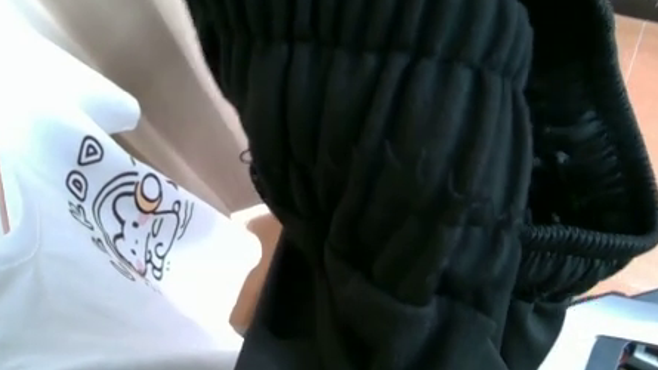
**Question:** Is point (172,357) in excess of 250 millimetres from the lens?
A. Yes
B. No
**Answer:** A

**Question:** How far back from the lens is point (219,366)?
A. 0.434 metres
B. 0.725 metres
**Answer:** A

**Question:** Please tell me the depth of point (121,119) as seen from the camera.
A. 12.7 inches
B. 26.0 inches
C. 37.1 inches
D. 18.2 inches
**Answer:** B

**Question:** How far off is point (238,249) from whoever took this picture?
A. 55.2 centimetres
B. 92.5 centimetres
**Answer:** B

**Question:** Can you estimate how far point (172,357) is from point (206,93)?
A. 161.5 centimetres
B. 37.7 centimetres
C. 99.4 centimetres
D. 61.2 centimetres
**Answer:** D

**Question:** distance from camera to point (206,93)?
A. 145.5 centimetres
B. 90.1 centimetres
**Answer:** B

